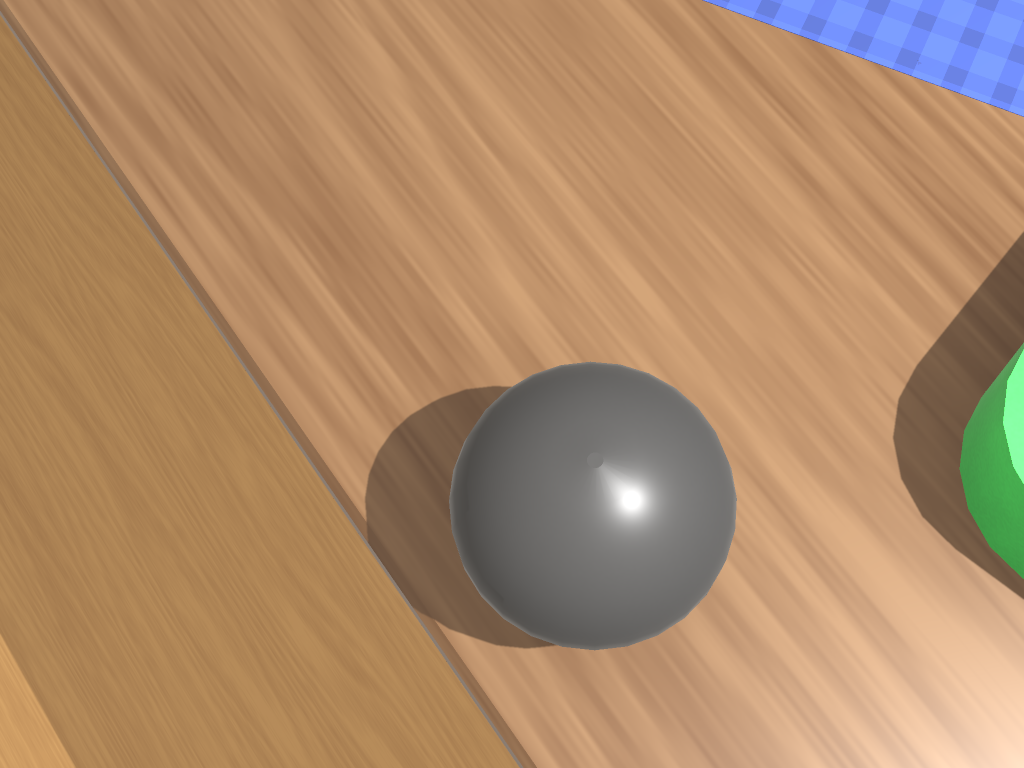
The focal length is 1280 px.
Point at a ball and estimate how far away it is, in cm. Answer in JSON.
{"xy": [593, 506], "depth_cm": 20.1}
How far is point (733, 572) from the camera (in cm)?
24.6
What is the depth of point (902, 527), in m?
0.248
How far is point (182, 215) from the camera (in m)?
0.279
